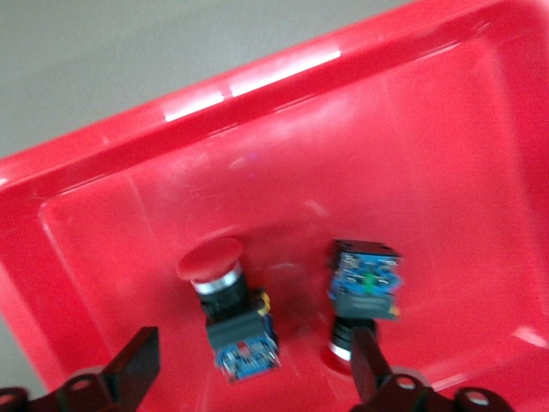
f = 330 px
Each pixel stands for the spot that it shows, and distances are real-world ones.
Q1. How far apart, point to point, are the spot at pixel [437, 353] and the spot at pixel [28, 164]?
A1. ~27.6 cm

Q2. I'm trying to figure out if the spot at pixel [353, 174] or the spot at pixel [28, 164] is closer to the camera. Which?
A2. the spot at pixel [28, 164]

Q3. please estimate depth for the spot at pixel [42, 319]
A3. ~18.4 cm

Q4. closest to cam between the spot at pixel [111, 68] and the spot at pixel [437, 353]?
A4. the spot at pixel [111, 68]

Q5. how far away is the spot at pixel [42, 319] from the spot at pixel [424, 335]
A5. ~23.8 cm

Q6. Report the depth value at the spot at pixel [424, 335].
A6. ~22.8 cm

